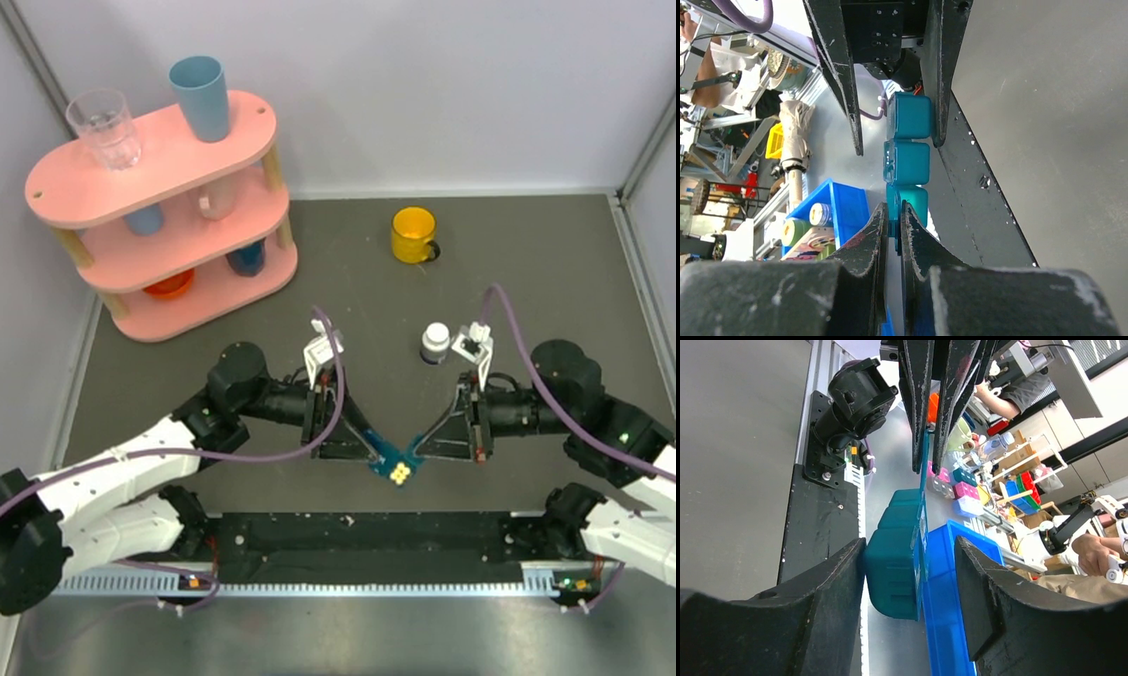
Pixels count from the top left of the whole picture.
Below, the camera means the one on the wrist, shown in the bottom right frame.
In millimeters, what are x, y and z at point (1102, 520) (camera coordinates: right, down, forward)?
(2188, 140, 3038)

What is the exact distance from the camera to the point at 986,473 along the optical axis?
3.318 meters

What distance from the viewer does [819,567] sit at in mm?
100

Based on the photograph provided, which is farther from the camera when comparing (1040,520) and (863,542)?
(1040,520)

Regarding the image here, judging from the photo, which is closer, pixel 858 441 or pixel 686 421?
pixel 686 421

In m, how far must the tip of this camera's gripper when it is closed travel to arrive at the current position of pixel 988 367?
0.135

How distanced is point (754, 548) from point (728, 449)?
131mm

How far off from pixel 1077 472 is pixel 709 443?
4.638 m

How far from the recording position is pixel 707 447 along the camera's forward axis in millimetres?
321

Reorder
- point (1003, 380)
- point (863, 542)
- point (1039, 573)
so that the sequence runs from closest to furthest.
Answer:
1. point (863, 542)
2. point (1039, 573)
3. point (1003, 380)

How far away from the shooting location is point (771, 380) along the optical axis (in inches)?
17.45

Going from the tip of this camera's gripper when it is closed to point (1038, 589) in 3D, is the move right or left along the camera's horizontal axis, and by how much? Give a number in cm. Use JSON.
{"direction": "right", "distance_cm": 3.8}

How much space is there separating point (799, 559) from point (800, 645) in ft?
1.006

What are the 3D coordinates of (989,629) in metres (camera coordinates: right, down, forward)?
(0.025, 0.037, 0.084)

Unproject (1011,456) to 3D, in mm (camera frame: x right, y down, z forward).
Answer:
(1301, -664, 3439)

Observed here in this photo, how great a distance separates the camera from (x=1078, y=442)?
3907mm

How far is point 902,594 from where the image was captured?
11.7cm

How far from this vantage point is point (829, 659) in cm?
8.2

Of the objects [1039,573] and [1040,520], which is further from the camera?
[1040,520]

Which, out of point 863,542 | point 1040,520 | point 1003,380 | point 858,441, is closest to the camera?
point 863,542

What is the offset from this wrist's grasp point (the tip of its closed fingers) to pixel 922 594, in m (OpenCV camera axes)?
(0.025, 0.133, 0.329)

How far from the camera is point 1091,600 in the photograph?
912 mm

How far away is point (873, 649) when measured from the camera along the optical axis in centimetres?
36.9

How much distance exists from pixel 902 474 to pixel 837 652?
0.541m

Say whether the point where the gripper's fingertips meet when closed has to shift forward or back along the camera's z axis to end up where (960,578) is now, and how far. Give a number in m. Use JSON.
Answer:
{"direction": "back", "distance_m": 0.022}

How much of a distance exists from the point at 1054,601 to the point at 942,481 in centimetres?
63.6

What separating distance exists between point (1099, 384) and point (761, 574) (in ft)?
15.600
